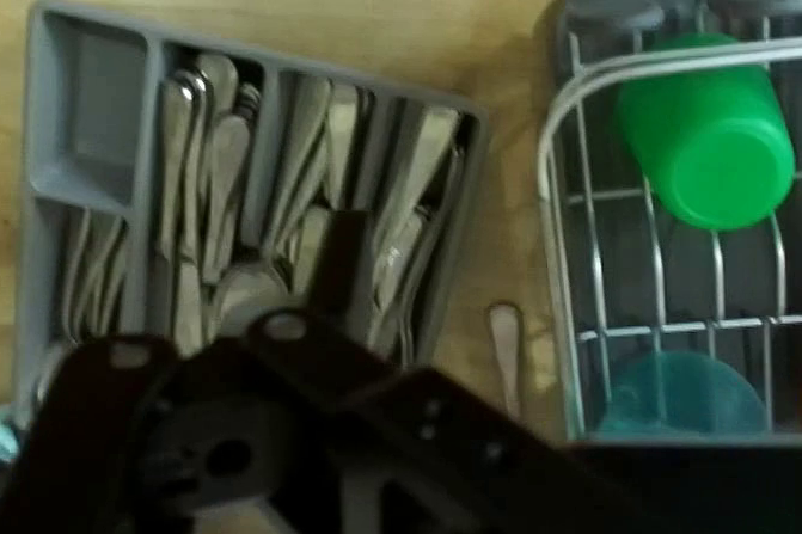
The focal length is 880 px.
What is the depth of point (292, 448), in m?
0.12
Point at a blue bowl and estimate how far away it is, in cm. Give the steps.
Location: (684, 396)
Opposite edges: (612, 395), (754, 391)
Apparent size = sqrt((754 - 612)**2 + (395 - 391)**2) = 142 px
Actual size ~ 7.7 cm
Depth = focal length * actual size / apparent size = 880 * 7.7 / 142 = 47.7 cm
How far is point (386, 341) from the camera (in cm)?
55.1
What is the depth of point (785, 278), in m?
0.48
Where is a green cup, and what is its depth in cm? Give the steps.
Location: (699, 117)
Opposite edges: (639, 166), (786, 129)
Apparent size = sqrt((786 - 639)**2 + (166 - 129)**2) = 152 px
Actual size ~ 6.4 cm
Depth = focal length * actual size / apparent size = 880 * 6.4 / 152 = 37.1 cm
